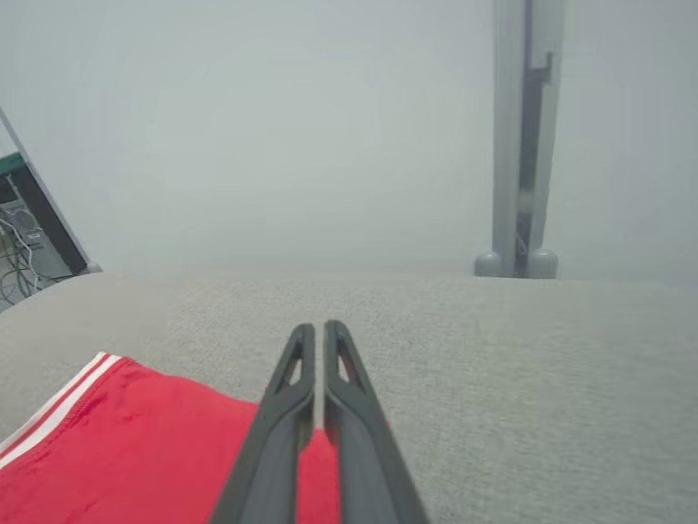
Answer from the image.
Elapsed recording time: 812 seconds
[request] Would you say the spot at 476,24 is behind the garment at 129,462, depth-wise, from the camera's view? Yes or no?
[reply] yes
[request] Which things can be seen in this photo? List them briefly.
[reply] gripper, red cloth, grey surface, pale panels, metal post, computer equipment, cables
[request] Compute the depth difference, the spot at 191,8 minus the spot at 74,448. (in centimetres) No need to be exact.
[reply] Roughly 38 centimetres farther from the camera.
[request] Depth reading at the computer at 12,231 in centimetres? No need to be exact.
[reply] Close to 124 centimetres.
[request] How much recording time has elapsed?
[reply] 812 seconds
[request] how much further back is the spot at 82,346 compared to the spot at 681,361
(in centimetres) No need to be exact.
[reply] The spot at 82,346 is farther by 12 centimetres.
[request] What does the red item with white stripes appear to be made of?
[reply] fabric
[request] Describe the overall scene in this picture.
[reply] A dark gripper reaches over a speckled grey surface, with a red cloth edged in white stripes lying at the lower left. Behind the surface are pale panels with a vertical grey post between them. Some computer equipment and tangled cables are visible at the far left.
